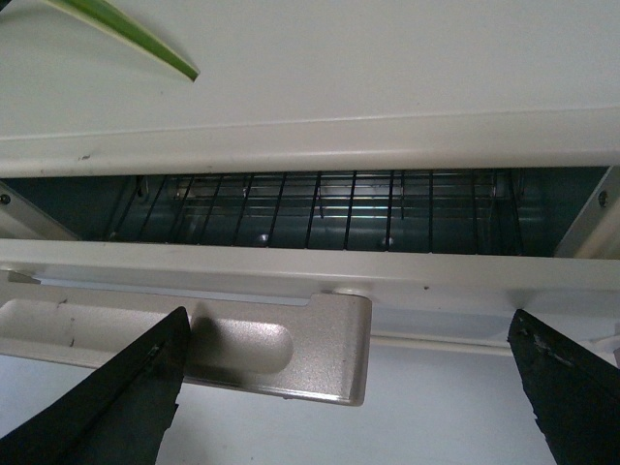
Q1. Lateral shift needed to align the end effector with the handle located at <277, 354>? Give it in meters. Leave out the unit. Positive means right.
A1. -0.016

